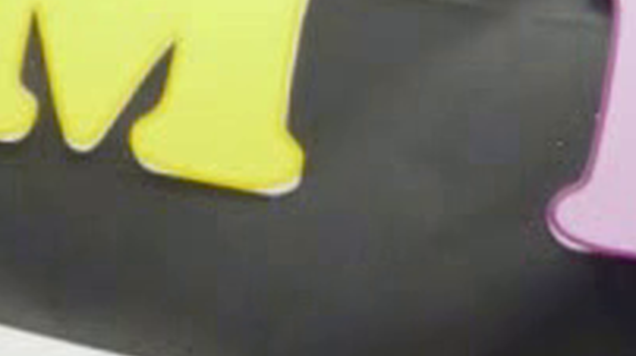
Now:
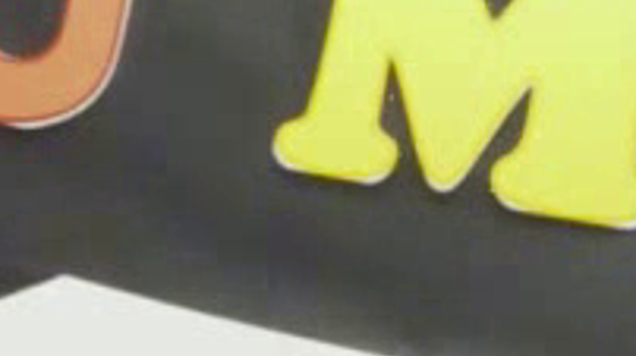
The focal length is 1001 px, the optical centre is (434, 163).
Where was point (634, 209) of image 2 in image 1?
[278, 173]
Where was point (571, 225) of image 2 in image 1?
[212, 189]
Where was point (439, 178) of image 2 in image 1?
[77, 137]
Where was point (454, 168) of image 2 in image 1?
[93, 127]
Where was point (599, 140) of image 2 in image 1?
[243, 99]
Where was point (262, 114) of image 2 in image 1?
out of view
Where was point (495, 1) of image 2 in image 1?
out of view
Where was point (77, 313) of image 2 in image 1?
out of view
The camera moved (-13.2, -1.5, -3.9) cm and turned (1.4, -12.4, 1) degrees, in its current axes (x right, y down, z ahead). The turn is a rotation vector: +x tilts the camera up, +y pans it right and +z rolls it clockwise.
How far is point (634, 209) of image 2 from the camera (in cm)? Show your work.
Match in image 1: (278, 173)
Lens distortion: too large to triangulate
Depth by eye ~ 89.7 cm
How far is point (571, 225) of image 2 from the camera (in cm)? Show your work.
Match in image 1: (212, 189)
Lens distortion: too large to triangulate
Depth by eye ~ 91.2 cm
